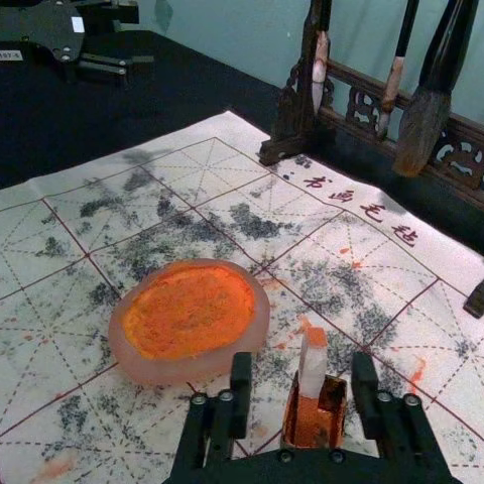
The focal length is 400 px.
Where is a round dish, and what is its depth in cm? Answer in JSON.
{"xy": [148, 367], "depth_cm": 23.4}
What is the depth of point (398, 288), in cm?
29.4
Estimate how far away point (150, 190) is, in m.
0.38
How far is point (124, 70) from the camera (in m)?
0.33
